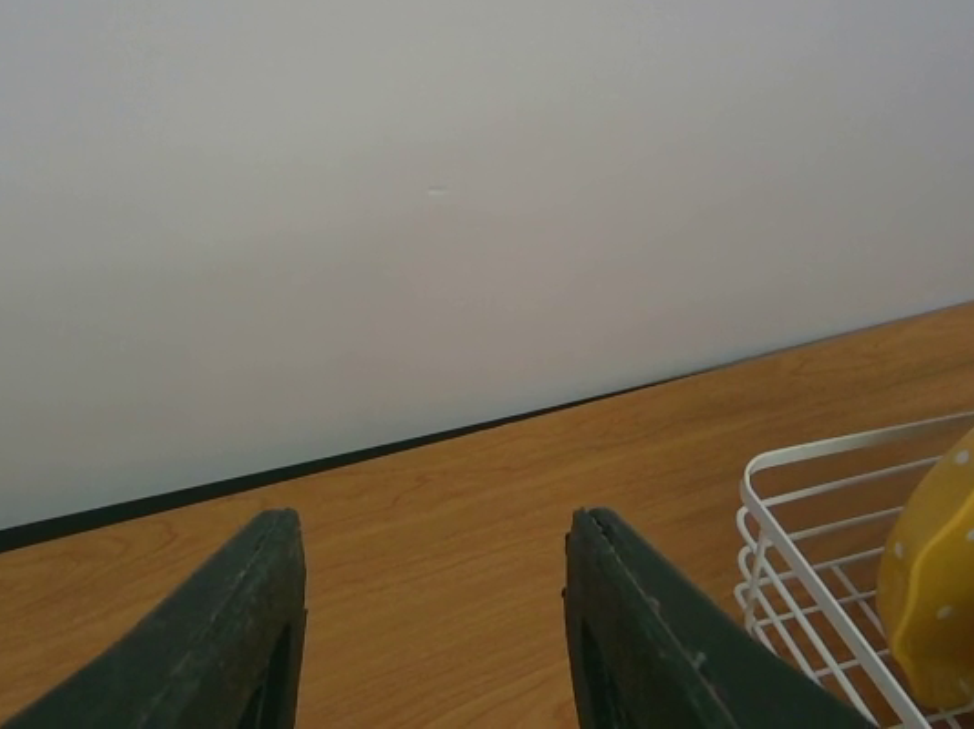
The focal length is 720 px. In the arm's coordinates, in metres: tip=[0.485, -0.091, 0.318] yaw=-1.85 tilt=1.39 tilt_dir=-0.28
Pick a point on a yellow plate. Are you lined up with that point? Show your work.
Yellow plate: at (945, 573)
Going straight down, the gripper lands: below the image
Gap right in the image ~ 0.211 m
Gap up in the image ~ 0.118 m
Image right, in the arm's axes = (cos(yaw), sin(yaw)) = (cos(-1.85), sin(-1.85)) = (-0.276, -0.961)
Image up, in the arm's axes = (-sin(yaw), cos(yaw)) = (0.961, -0.276)
Move = gap right * image right + gap up * image up = 0.211 * (-0.276, -0.961) + 0.118 * (0.961, -0.276) = (0.055, -0.235) m
New position = tip + move = (0.485, -0.091) + (0.055, -0.235) = (0.540, -0.326) m
Distance to move = sqrt(0.055**2 + (-0.235)**2) = 0.241 m
Lined up (within 0.02 m)? 0.241 >= 0.02, so no
